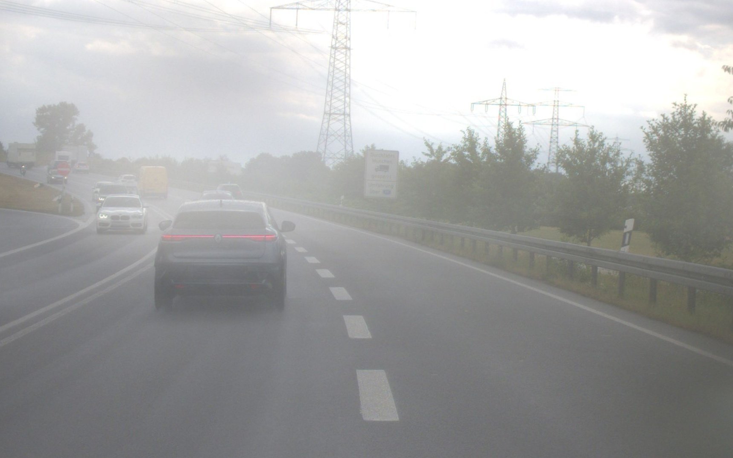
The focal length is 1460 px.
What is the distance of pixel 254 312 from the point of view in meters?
18.4

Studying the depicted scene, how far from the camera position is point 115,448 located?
9085mm

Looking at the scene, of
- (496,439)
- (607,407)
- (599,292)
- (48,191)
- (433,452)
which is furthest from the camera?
(48,191)

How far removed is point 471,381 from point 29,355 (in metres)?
4.46

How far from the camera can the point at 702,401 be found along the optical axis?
11.2 metres

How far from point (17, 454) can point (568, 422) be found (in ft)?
12.3

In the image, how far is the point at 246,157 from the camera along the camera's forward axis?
1848 centimetres

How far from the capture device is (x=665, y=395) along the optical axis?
1172 cm

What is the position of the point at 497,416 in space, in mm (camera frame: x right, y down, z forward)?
(936, 1328, 10438)

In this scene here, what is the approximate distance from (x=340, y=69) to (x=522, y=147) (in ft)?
47.2

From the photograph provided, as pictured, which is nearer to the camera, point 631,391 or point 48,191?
point 631,391

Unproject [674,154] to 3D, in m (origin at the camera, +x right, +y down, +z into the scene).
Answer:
(8.17, -1.96, 38.82)

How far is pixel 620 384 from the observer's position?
12325mm

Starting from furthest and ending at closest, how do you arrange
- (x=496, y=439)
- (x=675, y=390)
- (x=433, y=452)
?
(x=675, y=390) > (x=496, y=439) > (x=433, y=452)

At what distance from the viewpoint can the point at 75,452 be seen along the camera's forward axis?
877cm

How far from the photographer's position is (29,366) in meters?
13.4

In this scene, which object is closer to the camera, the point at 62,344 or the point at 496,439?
the point at 496,439

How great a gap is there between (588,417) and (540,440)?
117 centimetres

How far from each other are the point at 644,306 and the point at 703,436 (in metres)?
11.1

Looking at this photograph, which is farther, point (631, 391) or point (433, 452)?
point (631, 391)

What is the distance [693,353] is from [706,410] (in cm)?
418

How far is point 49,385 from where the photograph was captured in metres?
12.1

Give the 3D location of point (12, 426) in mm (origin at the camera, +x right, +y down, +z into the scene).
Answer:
(-2360, 1306, 9737)
